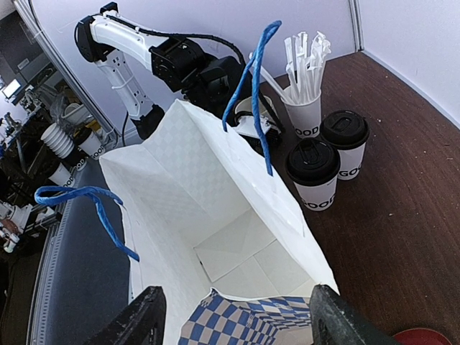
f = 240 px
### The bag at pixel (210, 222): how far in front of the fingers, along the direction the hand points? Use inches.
Approx. 11.6 in

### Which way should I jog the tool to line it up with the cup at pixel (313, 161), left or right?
Right

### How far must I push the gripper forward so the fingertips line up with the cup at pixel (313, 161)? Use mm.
Approx. 267 mm

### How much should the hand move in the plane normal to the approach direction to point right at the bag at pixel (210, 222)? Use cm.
4.5 cm to the left, 17.1 cm down

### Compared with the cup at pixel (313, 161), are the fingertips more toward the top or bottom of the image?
Bottom

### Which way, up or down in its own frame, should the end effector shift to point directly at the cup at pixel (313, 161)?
Down

